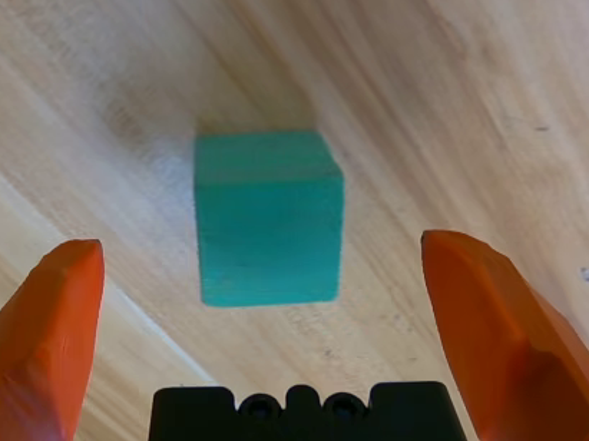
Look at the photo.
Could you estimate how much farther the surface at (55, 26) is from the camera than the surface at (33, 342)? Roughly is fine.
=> 62 millimeters.
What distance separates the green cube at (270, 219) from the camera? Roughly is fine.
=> Roughly 152 millimeters.
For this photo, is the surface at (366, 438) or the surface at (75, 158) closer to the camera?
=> The closer one is the surface at (366, 438).
